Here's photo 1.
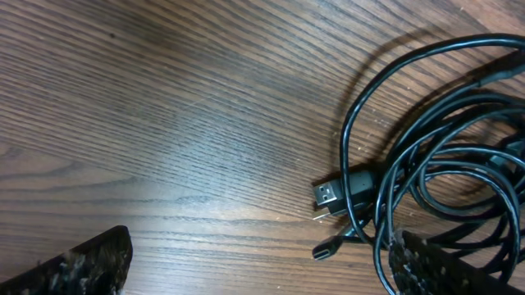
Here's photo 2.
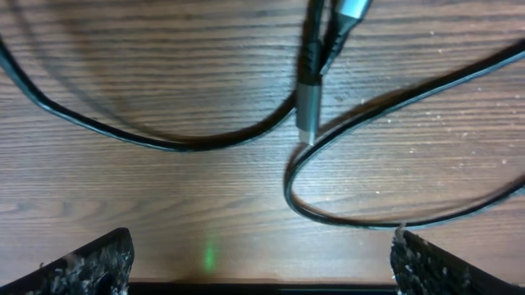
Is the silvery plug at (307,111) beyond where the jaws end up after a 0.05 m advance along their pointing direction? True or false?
false

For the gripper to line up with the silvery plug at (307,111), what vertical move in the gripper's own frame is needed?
Estimate: 0.038 m up.

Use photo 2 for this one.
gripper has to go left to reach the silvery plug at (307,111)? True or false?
false

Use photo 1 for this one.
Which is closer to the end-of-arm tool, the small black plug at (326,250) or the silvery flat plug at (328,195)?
My pick is the silvery flat plug.

